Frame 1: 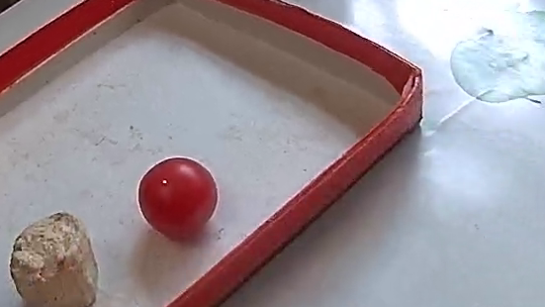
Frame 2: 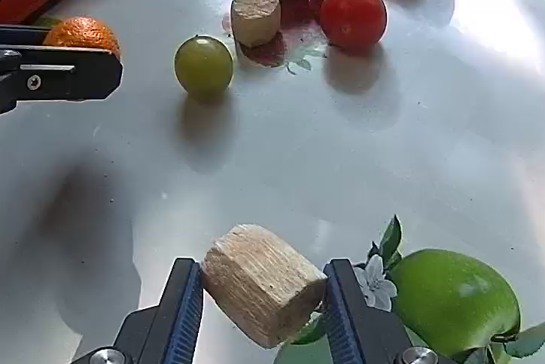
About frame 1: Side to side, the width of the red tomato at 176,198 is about 3.3 centimeters.
